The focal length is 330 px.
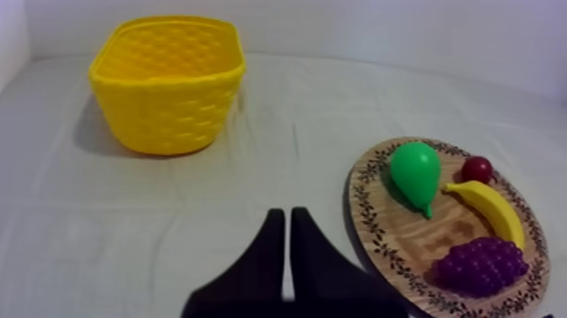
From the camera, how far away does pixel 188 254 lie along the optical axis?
1.033ft

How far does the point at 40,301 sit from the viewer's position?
23.4 cm

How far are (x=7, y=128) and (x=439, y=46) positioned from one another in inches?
37.15

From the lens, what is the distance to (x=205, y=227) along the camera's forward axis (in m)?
0.343

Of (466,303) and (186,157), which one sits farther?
(186,157)

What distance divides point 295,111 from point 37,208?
417 millimetres

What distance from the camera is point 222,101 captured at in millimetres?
376

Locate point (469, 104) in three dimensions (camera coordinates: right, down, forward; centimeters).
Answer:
(43.7, -13.4, 66.6)

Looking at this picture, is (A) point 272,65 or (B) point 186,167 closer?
(B) point 186,167

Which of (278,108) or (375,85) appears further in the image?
(375,85)

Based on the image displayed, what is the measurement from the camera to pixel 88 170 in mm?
377

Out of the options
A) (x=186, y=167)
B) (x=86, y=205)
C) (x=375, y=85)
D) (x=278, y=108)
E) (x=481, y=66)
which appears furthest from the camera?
(x=481, y=66)

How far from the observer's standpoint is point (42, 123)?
1.416ft

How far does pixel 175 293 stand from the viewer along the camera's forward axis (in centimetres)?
27.8

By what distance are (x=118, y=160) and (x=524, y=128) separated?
0.846 m

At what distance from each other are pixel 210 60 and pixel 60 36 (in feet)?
1.304

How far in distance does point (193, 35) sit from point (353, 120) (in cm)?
30.2

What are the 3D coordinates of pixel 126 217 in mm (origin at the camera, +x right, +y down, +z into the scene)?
(-175, 63, 335)

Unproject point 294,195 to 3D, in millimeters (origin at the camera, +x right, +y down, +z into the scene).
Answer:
(15, 41, 397)

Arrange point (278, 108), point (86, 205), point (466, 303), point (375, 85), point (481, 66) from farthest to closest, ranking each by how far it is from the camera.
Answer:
1. point (481, 66)
2. point (375, 85)
3. point (278, 108)
4. point (86, 205)
5. point (466, 303)

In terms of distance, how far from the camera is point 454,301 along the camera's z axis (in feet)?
0.950

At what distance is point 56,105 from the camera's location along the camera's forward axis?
0.472 metres

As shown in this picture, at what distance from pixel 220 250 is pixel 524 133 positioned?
712mm
